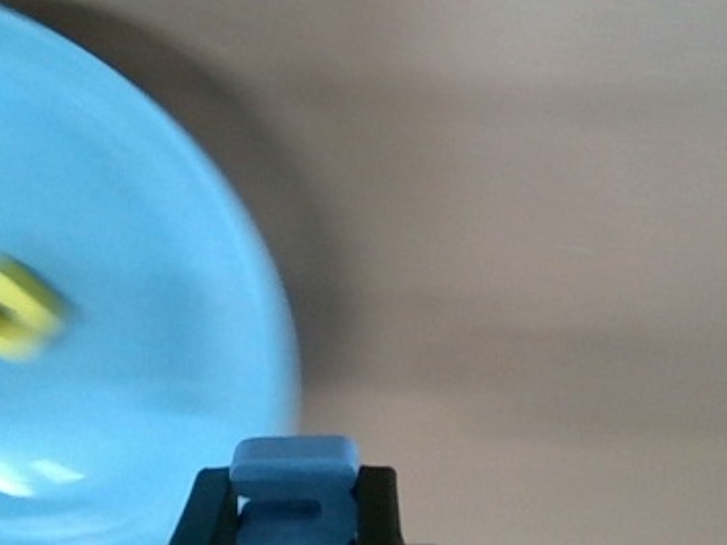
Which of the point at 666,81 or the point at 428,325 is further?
the point at 428,325

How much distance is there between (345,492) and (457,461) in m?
0.11

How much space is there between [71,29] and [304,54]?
62 millimetres

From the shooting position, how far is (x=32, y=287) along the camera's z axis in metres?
0.23

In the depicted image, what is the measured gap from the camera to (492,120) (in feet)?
0.67

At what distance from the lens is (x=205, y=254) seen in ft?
0.71

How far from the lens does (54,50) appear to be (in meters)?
0.18

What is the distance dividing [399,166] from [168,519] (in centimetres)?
13.1

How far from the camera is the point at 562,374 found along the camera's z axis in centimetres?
23.4

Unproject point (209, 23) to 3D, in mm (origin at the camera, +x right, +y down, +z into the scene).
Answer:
(-39, -63, 199)

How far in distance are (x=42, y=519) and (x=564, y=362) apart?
172mm

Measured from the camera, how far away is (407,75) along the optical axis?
7.93 inches

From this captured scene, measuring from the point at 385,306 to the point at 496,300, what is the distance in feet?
0.10

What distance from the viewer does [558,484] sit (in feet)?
0.82

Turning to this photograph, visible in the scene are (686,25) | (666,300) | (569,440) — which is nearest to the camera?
(686,25)

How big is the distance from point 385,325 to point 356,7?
8.9 centimetres

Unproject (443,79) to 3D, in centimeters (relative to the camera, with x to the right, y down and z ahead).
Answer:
(2.0, -4.9, 20.1)

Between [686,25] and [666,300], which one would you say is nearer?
[686,25]

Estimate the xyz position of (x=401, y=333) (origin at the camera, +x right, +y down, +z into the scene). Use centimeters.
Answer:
(1.1, 1.7, 23.2)

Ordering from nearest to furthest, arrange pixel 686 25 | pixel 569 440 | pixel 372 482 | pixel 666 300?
pixel 372 482 → pixel 686 25 → pixel 666 300 → pixel 569 440

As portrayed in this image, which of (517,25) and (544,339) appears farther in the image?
(544,339)

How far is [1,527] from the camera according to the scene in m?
0.26

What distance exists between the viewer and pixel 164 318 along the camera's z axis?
22.9cm
